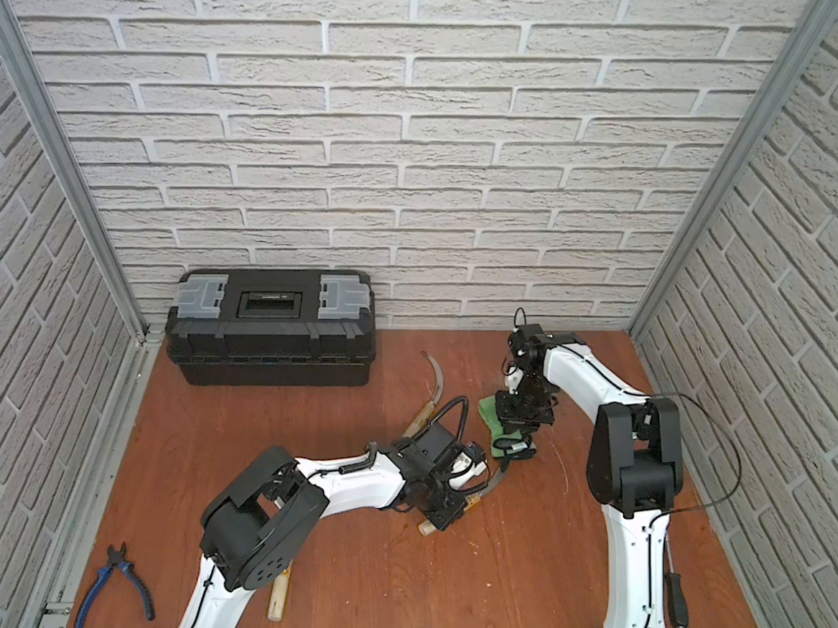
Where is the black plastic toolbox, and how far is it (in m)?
(226, 326), 0.997 m
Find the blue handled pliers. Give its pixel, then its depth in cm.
(117, 559), 87.6 cm
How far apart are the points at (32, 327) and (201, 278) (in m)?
0.328
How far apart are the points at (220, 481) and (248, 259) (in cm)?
47.7
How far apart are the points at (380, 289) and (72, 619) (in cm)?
85.2
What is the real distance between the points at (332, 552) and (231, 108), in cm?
77.9
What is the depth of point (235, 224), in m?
1.056
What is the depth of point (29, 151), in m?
0.858
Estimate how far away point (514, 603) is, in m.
0.847
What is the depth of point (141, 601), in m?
0.835
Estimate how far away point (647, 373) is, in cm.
120.6
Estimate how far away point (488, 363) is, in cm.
117.5
